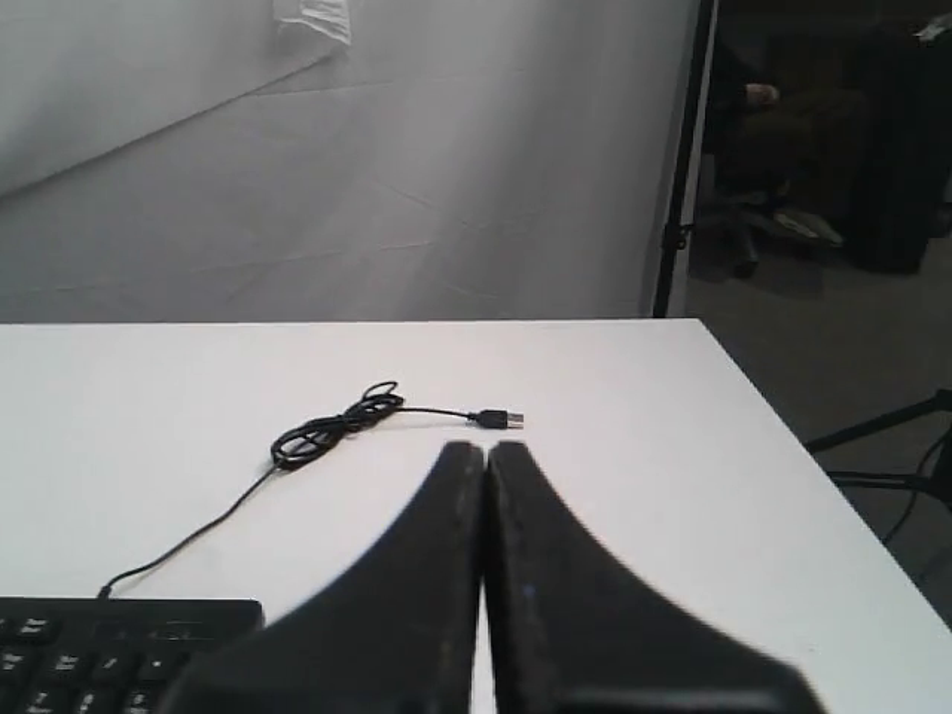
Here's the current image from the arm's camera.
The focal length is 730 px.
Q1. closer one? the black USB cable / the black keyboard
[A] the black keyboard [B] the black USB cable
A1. A

